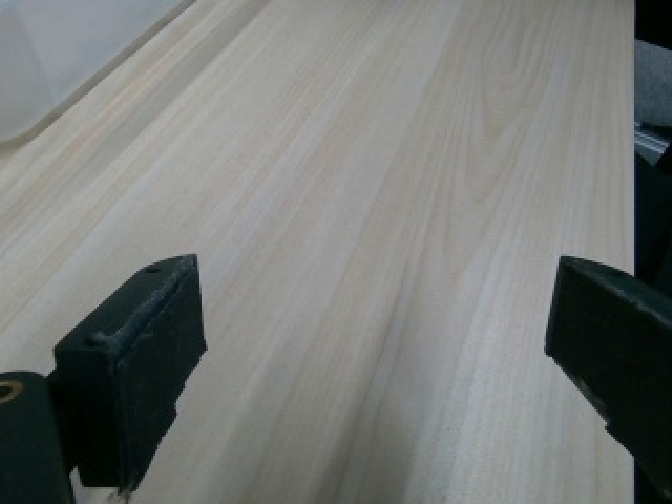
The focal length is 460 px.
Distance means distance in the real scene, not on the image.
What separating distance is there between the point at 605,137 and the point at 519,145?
0.167ft

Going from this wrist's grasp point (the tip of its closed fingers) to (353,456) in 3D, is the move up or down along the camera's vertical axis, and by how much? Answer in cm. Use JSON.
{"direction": "down", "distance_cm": 5.1}

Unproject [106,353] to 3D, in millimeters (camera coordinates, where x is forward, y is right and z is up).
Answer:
(60, -31, -14)

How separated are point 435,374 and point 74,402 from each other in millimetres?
110

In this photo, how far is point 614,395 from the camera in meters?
0.079

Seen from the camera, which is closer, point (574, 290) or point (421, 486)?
point (574, 290)

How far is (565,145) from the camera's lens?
0.708 feet

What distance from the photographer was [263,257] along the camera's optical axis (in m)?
0.159

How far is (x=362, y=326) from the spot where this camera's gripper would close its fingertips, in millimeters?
42

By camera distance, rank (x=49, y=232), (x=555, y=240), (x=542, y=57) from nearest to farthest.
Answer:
(x=49, y=232) < (x=555, y=240) < (x=542, y=57)

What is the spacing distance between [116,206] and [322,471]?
0.111m

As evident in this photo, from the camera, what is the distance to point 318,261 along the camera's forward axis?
16.1 centimetres

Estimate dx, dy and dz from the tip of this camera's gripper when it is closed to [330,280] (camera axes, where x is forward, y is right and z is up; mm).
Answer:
(45, -11, -2)

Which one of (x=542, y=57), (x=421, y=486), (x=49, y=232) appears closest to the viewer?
(x=421, y=486)

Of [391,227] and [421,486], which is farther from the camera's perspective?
[391,227]

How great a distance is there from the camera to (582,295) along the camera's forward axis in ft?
0.283

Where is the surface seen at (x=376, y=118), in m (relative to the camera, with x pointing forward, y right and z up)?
(0.204, 0.018, 0.059)

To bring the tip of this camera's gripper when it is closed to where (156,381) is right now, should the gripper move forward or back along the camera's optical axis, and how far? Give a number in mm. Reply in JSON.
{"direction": "back", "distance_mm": 41}

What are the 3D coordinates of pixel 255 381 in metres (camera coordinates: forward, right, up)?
(0.137, -0.024, -0.039)

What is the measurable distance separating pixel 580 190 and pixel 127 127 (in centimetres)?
19.3

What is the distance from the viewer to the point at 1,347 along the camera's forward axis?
0.426 feet

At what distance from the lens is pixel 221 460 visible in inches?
4.89

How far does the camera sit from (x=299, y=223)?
0.168 meters

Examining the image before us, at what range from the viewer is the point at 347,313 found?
153 millimetres

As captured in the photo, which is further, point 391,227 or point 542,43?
point 542,43

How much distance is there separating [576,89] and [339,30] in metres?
0.129

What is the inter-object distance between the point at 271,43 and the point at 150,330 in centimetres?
18.7
